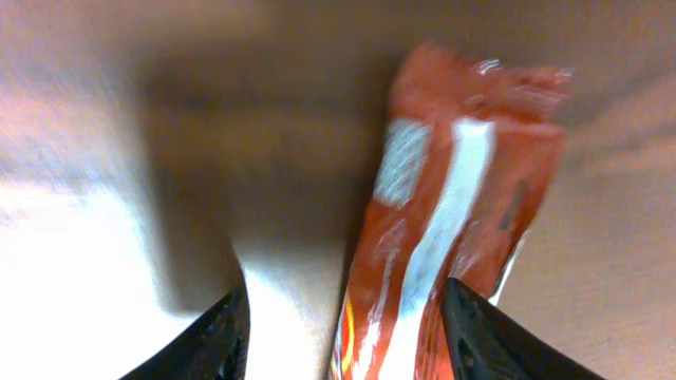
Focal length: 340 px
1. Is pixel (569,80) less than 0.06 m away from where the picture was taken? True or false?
false
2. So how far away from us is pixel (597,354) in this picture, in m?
0.157 m
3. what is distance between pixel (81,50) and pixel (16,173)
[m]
0.031 m
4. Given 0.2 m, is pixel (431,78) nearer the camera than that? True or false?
true
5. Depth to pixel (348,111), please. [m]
0.090 m
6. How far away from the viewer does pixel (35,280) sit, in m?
0.081 m
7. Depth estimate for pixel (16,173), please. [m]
0.073 m
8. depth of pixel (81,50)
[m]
0.070 m
